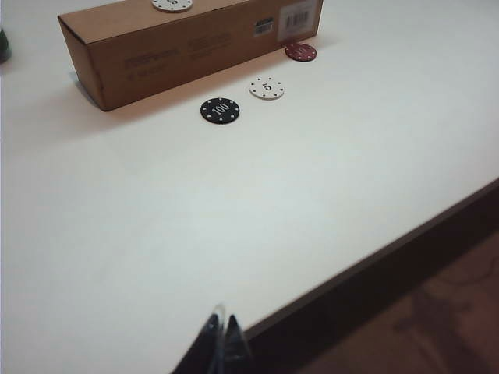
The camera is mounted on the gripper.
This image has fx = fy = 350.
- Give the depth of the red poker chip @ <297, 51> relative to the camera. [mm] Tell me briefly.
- 434 mm or so.
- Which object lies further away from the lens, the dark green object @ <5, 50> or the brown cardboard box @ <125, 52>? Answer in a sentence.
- The dark green object is further away.
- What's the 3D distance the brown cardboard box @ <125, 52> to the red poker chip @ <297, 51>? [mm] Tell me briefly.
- About 210 mm, straight-line.
